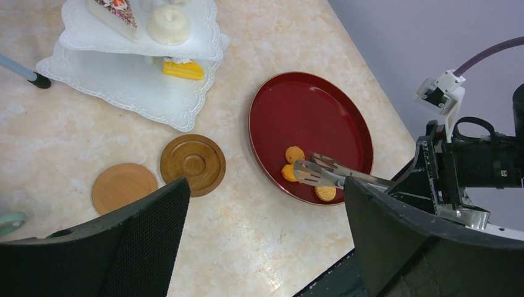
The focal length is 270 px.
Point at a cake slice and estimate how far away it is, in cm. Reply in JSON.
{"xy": [179, 67], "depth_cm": 48.6}
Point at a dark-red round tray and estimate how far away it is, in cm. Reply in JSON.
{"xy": [304, 114], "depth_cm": 59.9}
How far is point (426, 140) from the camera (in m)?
0.311
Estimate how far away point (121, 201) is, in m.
0.395
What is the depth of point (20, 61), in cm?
41.3
